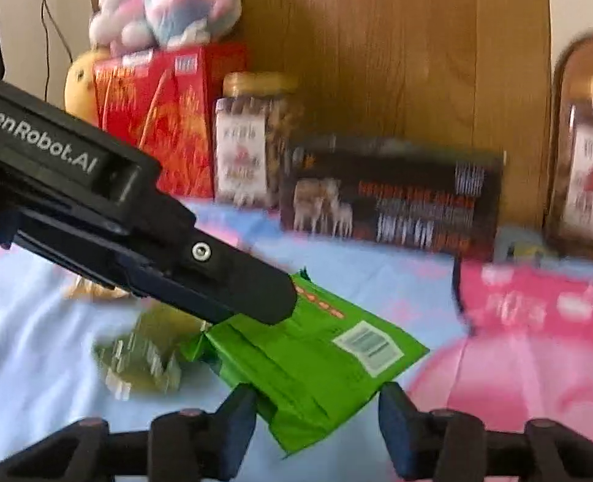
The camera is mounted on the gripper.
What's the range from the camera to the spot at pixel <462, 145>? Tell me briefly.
0.521 meters, roughly.

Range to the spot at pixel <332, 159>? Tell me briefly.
Somewhere near 0.394 meters.

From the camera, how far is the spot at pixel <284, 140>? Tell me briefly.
Close to 0.506 meters.

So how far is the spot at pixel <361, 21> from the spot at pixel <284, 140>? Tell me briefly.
Roughly 0.190 meters in a straight line.

